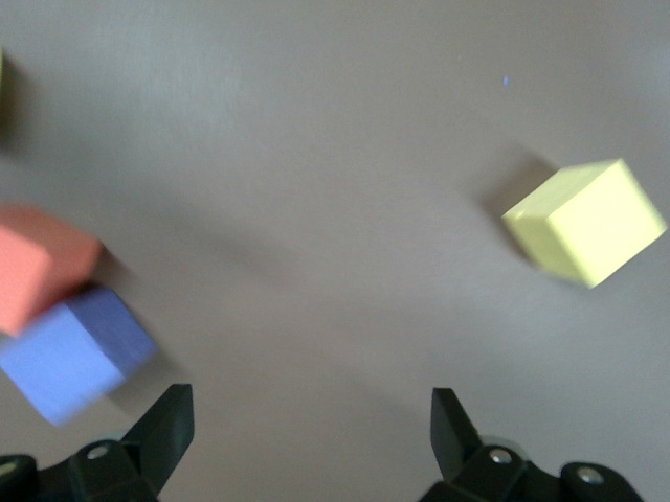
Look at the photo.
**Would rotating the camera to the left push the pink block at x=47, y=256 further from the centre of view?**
No

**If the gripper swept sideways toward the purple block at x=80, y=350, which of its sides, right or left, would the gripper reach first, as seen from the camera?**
Right

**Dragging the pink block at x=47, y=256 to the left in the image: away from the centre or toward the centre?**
Away from the centre

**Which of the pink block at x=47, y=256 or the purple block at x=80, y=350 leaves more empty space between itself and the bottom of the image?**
The pink block

